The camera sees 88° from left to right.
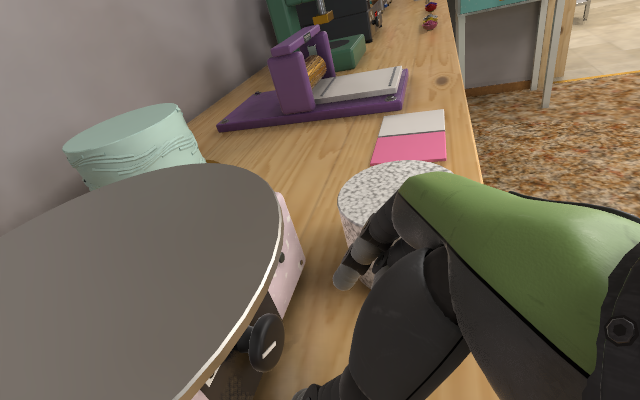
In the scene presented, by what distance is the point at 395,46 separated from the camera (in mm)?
1022

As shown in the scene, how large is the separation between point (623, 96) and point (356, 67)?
90.90 inches

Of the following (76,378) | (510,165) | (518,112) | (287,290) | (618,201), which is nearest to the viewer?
(76,378)

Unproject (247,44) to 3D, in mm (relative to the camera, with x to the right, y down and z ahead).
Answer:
(-253, -543, 1155)

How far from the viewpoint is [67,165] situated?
0.59 meters

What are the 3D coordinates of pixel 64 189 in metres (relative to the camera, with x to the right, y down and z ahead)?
(-0.450, -0.019, 0.583)

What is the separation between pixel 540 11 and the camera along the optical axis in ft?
7.50

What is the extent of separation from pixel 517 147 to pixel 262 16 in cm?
163.3

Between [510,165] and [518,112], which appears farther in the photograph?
[518,112]

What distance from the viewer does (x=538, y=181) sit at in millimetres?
1696

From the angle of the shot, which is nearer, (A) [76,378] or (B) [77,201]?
(A) [76,378]

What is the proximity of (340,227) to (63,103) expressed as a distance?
562 millimetres

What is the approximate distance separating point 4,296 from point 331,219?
11.01 inches

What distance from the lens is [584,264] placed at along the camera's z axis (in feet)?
0.18

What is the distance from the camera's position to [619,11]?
146.82 inches

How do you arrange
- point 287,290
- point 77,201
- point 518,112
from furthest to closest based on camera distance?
point 518,112 → point 77,201 → point 287,290

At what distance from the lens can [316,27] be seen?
713mm

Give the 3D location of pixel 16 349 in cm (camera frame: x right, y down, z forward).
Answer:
(-16.2, 8.0, 17.6)

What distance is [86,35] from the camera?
62.8 centimetres

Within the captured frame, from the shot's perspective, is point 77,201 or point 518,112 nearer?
point 77,201

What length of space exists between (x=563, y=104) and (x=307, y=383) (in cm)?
277.9

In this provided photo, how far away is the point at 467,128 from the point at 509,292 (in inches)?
18.80

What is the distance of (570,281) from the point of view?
0.05m
